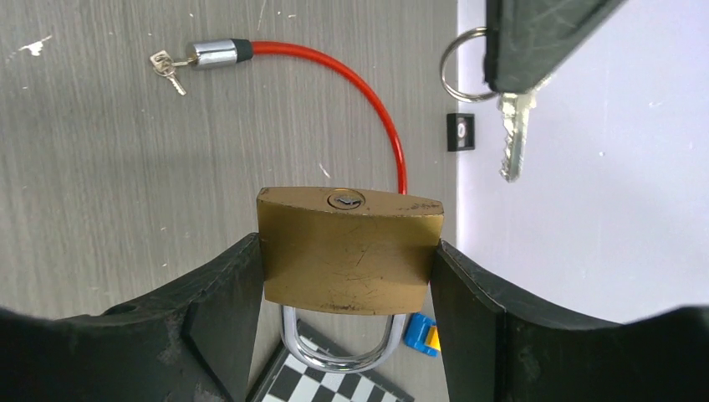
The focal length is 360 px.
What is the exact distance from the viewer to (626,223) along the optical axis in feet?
1.78

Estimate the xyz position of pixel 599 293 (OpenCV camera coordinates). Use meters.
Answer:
(0.392, 0.147, 0.577)

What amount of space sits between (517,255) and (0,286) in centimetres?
68.9

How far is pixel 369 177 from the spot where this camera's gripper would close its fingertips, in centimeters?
38.6

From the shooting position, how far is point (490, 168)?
68.6cm

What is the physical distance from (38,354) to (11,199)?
0.31 meters

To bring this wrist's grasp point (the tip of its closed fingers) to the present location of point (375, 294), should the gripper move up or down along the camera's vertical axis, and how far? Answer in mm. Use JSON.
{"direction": "down", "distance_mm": 19}

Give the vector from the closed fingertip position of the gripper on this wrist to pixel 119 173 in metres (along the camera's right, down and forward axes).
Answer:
(-0.202, -0.041, 0.161)

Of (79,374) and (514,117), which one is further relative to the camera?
(514,117)

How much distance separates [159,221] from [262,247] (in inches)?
9.90

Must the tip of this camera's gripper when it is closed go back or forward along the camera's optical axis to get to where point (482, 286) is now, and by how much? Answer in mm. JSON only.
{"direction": "back", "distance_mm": 57}

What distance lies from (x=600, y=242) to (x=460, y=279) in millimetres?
591

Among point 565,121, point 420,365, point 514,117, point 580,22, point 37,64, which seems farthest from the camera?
point 420,365

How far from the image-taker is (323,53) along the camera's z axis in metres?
0.46

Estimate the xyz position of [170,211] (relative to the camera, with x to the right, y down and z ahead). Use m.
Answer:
(-0.176, 0.009, 0.342)

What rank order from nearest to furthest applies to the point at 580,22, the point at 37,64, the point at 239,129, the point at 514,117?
the point at 580,22
the point at 514,117
the point at 37,64
the point at 239,129

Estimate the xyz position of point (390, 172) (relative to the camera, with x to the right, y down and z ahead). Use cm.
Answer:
(5.2, -4.6, 56.1)

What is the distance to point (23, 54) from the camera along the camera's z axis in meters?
0.26

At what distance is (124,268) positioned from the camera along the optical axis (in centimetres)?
31.7

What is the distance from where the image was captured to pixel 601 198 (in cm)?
56.4

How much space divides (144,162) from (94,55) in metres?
0.09

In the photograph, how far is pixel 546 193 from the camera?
2.035 feet

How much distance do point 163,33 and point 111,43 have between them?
45mm

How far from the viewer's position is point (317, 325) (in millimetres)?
478

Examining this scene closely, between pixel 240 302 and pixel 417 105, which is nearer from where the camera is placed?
pixel 240 302

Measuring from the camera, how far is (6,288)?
0.27 metres
